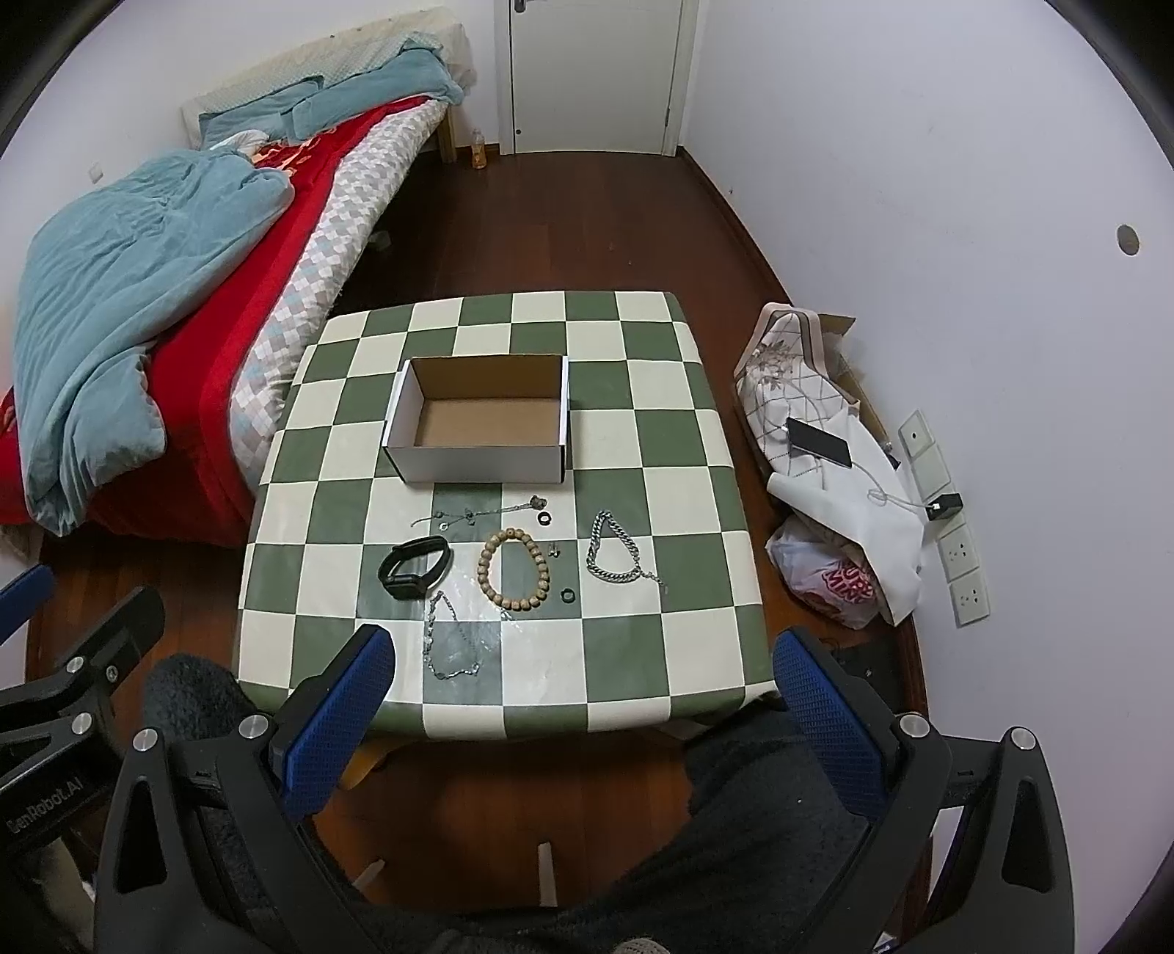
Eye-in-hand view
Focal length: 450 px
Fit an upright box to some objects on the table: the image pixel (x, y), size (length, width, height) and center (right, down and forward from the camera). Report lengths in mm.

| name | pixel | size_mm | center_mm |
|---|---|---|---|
| black fitness band | [400, 586] | [76, 55, 34] | [-168, 84, 415] |
| white cardboard box | [487, 418] | [193, 139, 71] | [-117, -64, 481] |

